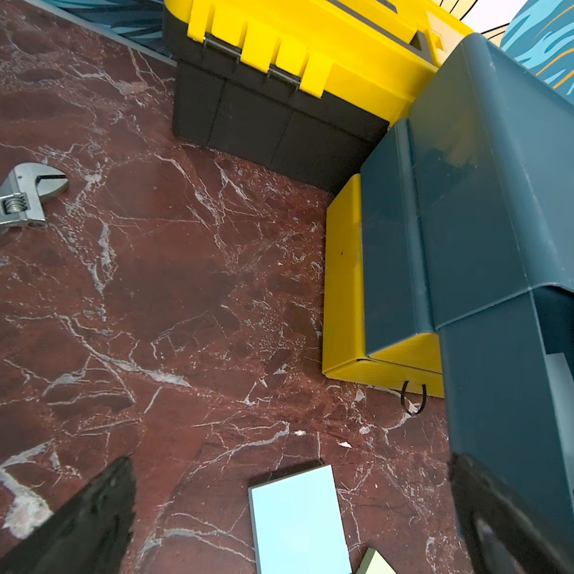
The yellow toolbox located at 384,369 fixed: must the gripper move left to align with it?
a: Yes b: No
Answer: b
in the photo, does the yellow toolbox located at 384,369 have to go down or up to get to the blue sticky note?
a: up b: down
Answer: b
